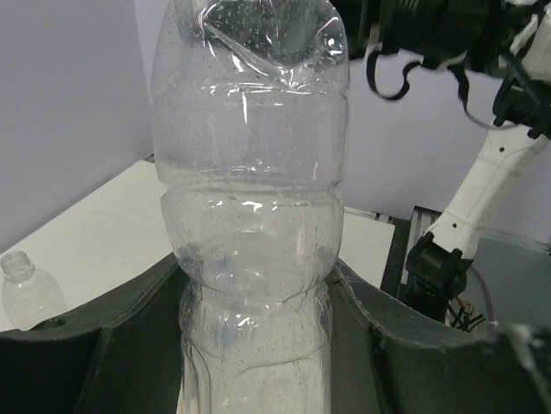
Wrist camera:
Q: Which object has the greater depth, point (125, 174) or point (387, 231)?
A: Point (125, 174).
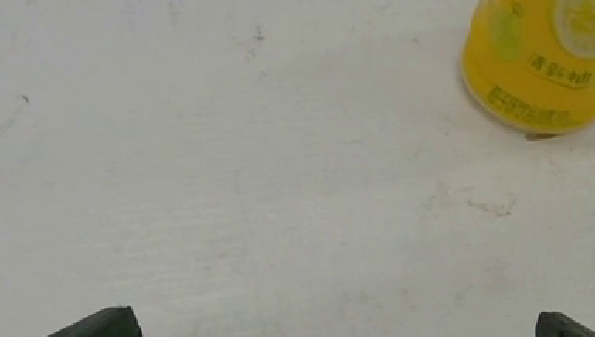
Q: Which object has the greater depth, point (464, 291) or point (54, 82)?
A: Point (54, 82).
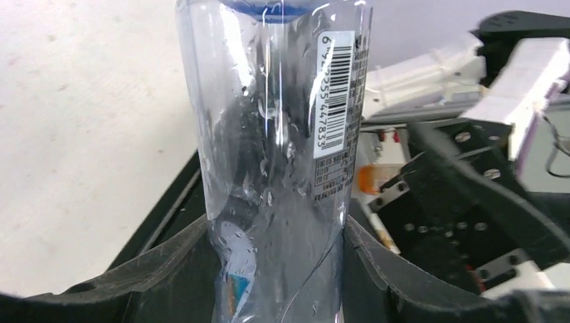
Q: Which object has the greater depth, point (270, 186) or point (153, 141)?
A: Point (153, 141).
